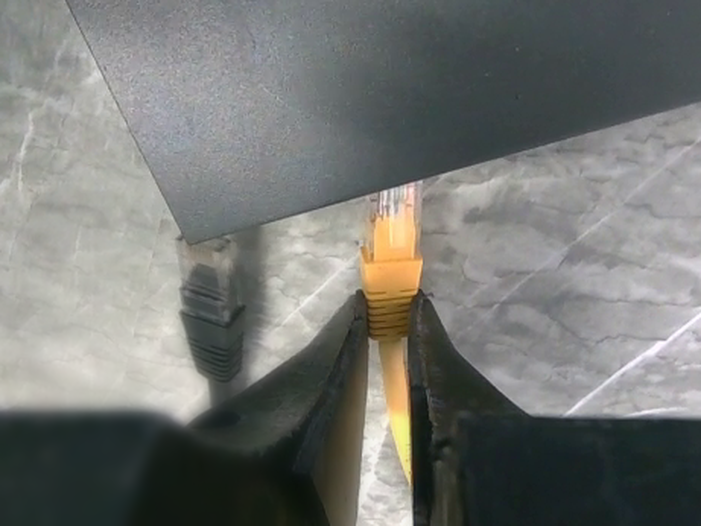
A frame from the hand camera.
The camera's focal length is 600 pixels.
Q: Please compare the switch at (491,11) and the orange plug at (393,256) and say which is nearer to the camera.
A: The switch
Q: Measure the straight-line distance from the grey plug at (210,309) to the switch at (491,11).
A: 9 cm
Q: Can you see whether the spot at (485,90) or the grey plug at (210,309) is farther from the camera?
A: The grey plug at (210,309)
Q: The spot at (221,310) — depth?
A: 14 cm
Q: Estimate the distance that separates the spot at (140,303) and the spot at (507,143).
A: 11 cm
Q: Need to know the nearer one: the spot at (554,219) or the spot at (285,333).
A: The spot at (554,219)
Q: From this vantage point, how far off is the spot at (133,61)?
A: 11 cm
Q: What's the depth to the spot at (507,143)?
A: 11 cm
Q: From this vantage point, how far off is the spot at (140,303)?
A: 17 cm
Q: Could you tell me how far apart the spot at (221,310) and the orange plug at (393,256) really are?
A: 4 cm
